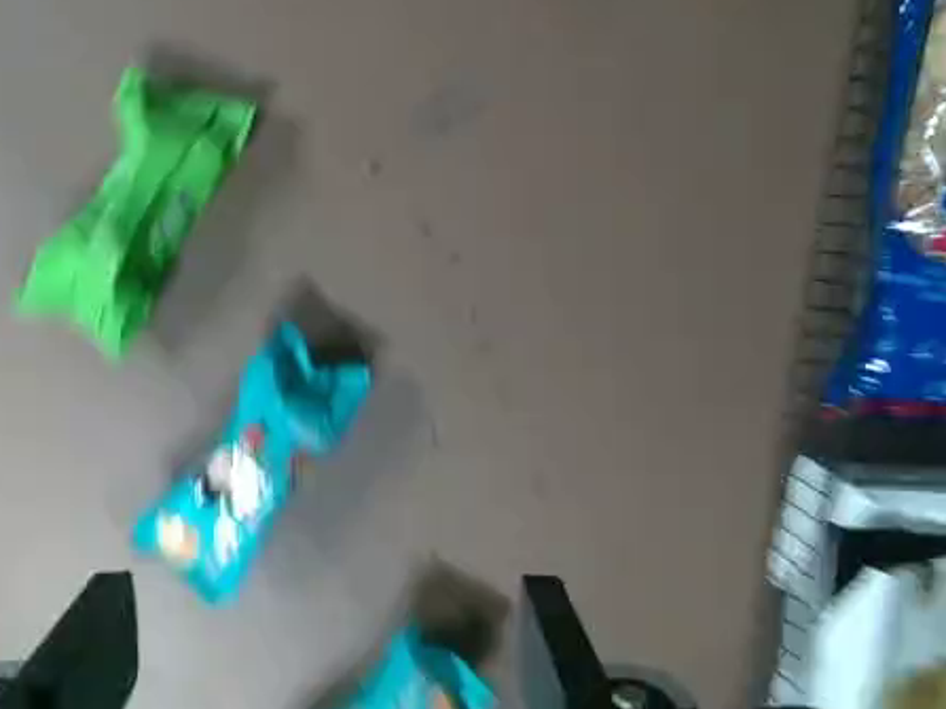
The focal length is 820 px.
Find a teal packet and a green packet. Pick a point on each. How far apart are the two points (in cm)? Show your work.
Teal packet: pixel (424, 695), depth ≈ 37.8 cm
Green packet: pixel (100, 274), depth ≈ 35.4 cm
Difference across the image ≈ 24.0 cm
Depth difference = 37.8 - 35.4 = 2.4 cm
Distance = sqrt(difference across the image^2 + depth difference^2) = sqrt(24.0^2 + 2.4^2) = 24.1 cm
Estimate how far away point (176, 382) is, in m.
0.394
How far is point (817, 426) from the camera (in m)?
0.389
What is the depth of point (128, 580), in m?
0.139
